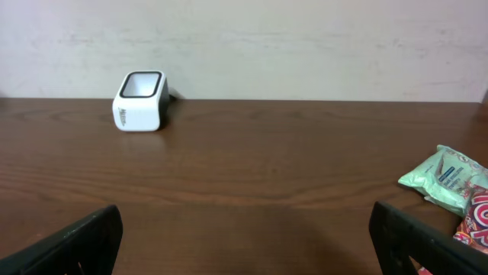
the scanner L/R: left
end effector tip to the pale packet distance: 36 cm
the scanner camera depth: 46 cm
